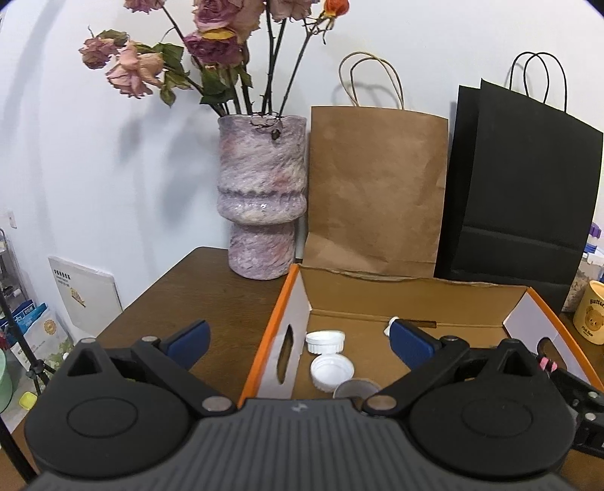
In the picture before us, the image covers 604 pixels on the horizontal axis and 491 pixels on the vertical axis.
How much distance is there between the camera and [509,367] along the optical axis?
0.252ft

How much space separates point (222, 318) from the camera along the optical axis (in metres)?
0.345

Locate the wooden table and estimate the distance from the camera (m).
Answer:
[211, 287], 0.410 m

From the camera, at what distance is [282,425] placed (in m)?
0.052

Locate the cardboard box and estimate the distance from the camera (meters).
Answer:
(376, 297), 0.340 meters

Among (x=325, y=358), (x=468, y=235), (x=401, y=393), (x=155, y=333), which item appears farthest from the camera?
(x=468, y=235)

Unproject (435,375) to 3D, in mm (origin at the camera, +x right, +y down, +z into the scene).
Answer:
(40, 37, 71)

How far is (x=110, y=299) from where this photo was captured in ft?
2.394

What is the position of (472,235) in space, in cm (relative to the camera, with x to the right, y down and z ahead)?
(23.5, -2.3, 33.3)

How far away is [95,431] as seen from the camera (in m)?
0.039

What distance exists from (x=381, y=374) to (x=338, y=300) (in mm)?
111

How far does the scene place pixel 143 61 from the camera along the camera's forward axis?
233 mm

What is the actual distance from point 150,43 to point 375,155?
20.23 inches

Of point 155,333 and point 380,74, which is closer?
point 155,333

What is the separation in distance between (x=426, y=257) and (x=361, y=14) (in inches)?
16.13

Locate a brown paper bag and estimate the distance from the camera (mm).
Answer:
(373, 188), 388 mm

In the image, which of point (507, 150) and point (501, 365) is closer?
point (501, 365)

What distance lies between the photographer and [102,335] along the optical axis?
0.928 feet

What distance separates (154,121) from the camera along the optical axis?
18.98 inches

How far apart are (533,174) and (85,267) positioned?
44.02 inches
